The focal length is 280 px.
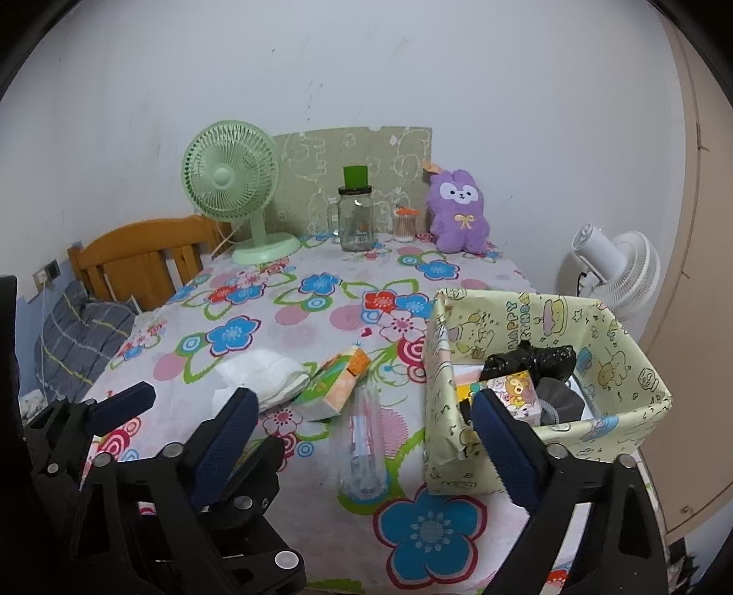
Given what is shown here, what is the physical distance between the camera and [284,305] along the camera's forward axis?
43.4 cm

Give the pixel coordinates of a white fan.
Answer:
[614,270]

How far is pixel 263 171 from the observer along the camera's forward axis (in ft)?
1.518

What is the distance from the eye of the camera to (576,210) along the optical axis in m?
0.628

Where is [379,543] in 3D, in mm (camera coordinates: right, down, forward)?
(11, 166, 153)

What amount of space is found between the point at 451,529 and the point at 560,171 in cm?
85.3

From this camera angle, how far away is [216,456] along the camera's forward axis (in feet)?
0.232

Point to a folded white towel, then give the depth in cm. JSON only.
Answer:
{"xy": [265, 375], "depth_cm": 27.1}

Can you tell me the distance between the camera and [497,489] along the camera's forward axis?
16.2 cm

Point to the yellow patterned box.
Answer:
[604, 430]

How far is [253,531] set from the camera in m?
0.067

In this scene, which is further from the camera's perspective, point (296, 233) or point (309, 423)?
point (296, 233)

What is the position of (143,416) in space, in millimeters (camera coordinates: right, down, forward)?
(-264, 123, 244)

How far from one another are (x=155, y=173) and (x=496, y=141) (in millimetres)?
995

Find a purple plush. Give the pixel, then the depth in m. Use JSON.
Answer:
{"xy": [460, 212], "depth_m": 0.563}

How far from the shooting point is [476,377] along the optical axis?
0.876 ft

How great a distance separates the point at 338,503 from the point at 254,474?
12.7cm

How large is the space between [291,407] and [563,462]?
0.256m

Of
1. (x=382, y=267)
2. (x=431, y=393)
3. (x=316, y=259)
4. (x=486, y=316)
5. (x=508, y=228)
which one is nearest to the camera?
(x=431, y=393)

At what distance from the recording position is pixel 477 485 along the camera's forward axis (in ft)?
0.510

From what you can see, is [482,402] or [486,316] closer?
[482,402]

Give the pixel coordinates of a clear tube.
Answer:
[363,449]
